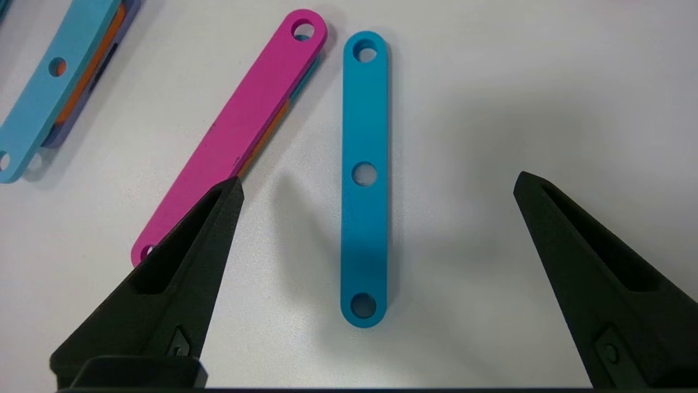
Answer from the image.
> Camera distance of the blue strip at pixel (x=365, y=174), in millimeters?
144
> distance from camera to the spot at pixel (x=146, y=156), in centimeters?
16.2
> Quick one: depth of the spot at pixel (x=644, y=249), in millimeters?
128
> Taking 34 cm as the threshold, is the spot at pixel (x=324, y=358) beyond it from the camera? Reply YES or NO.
NO
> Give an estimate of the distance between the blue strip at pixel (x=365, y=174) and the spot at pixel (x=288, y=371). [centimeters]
8.5
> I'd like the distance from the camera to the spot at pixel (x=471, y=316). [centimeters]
13.4
